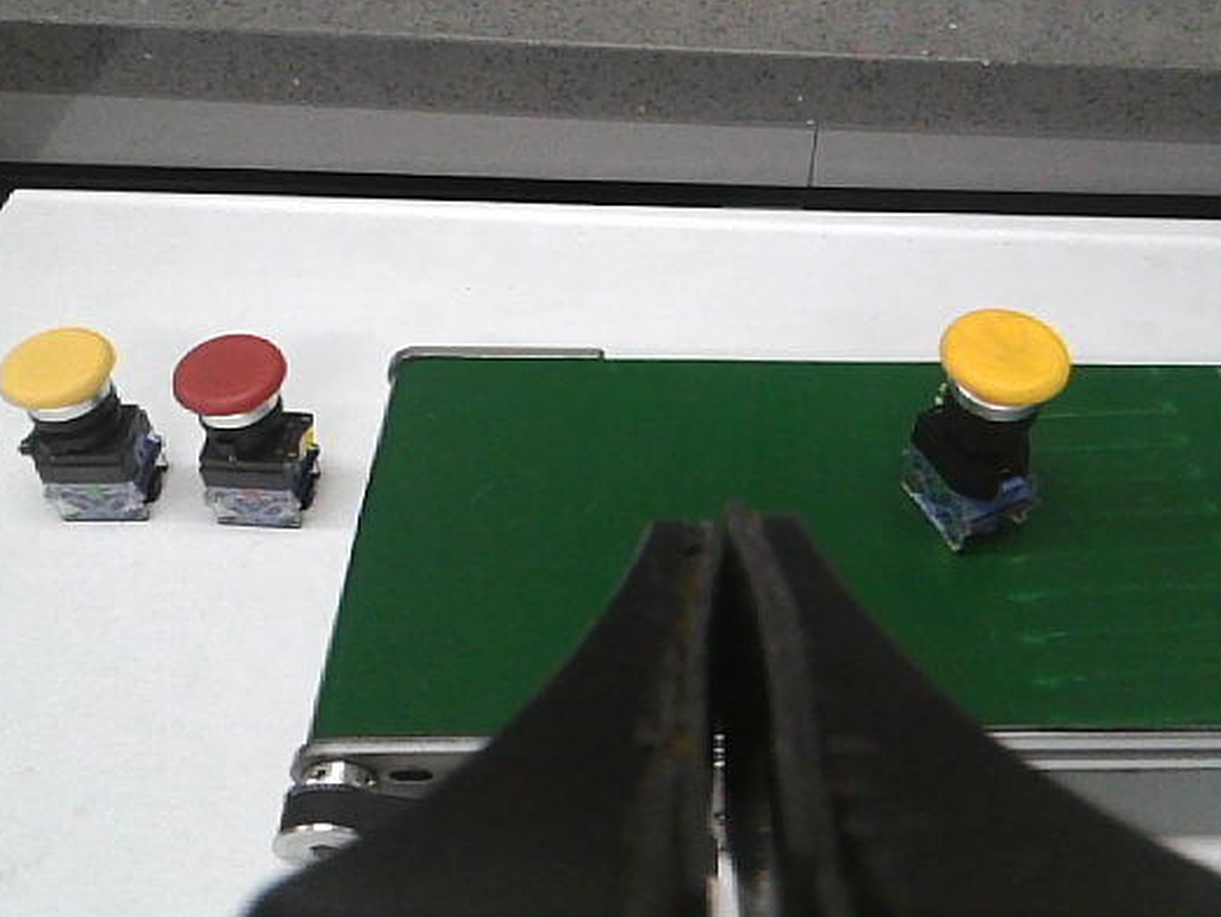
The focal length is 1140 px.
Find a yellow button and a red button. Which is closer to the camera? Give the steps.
Yellow button: pixel (1002, 356), depth ≈ 34.2 cm
Red button: pixel (228, 375), depth ≈ 41.3 cm
Comparison: 34.2 < 41.3
Answer: yellow button
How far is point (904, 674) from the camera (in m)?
0.085
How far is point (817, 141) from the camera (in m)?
0.592
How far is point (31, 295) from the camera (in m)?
0.541
